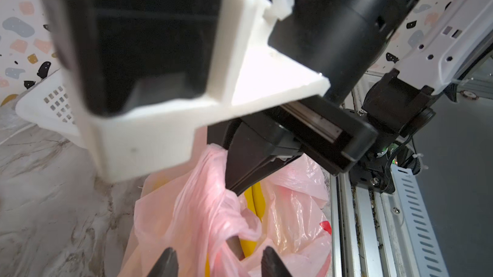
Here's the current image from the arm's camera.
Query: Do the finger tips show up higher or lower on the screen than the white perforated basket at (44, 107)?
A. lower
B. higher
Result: A
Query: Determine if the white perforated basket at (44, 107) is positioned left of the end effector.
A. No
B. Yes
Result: B
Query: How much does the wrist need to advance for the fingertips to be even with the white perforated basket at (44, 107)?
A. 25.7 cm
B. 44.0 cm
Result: A
